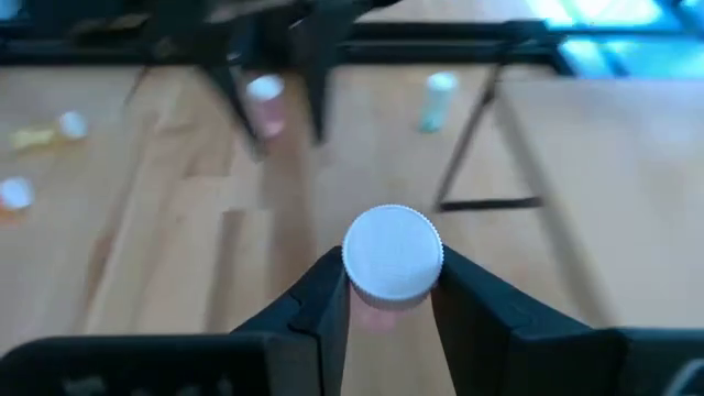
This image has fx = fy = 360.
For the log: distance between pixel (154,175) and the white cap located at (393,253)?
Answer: The 3D distance between pixel (154,175) and the white cap located at (393,253) comes to 33.2 cm.
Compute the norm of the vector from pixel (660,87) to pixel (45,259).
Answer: A string stretched from pixel (660,87) to pixel (45,259) would measure 47.6 cm.
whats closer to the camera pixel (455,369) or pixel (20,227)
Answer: Of pixel (455,369) and pixel (20,227), the lower depth value goes to pixel (455,369).
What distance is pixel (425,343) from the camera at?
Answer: Judging by eye, pixel (425,343) is 27.1 cm from the camera.
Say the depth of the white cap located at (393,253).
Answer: From the lens, the white cap located at (393,253) is about 9.2 cm away.
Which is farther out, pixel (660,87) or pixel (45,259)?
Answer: Comparing pixel (660,87) with pixel (45,259), the object at greater depth is pixel (45,259).
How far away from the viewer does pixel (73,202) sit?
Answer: The photo places pixel (73,202) at a depth of 32.3 cm.
